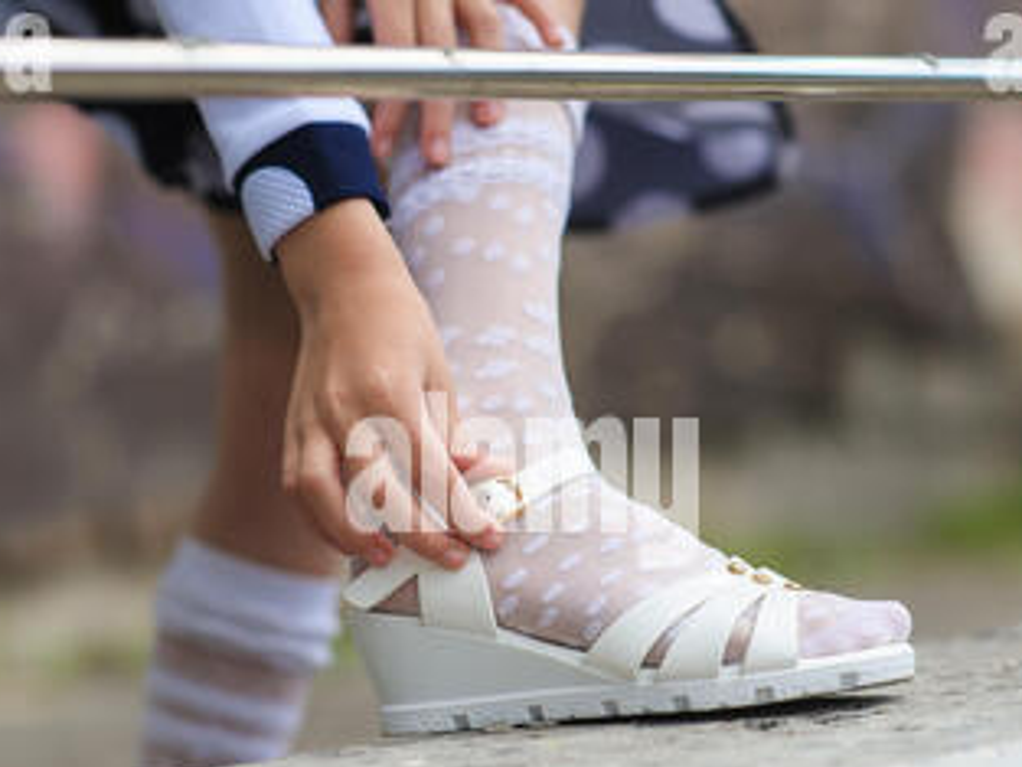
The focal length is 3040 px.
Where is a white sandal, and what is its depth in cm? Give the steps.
Location: (599, 677)
Edge pixels: (351, 625), (912, 657)
Size in the image = √((912 - 351)² + (657 - 625)²) = 562 px
True size ≈ 22.0 cm
Depth = focal length · true size / size in the image = 3040 · 22.0 / 562 = 119.0 cm
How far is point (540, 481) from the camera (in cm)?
120.0
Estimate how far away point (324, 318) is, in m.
1.175
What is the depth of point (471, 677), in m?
1.199
